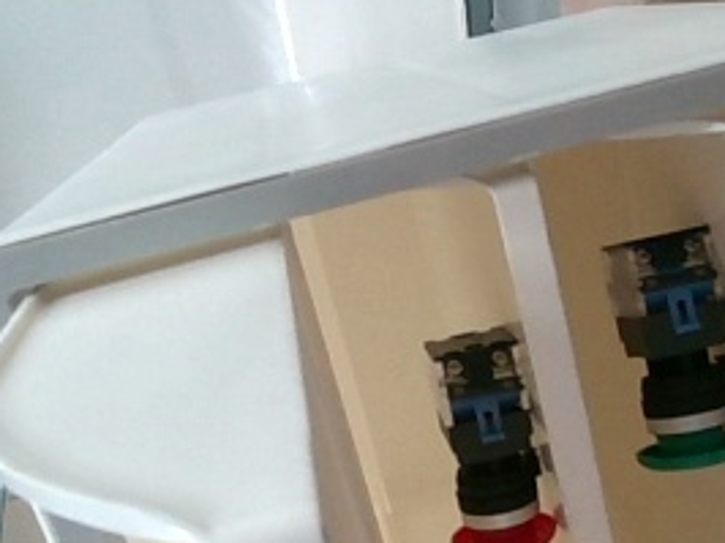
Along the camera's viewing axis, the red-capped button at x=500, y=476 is 36 cm out.
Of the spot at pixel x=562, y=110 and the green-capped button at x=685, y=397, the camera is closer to the spot at pixel x=562, y=110.
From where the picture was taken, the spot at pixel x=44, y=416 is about 19 cm away.
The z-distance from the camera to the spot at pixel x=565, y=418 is 29 cm.
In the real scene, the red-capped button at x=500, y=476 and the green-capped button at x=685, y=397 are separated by 7 cm, point to point.
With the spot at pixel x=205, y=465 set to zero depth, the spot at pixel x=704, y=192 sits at 17 cm.
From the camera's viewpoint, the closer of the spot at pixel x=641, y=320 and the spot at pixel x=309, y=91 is the spot at pixel x=641, y=320.
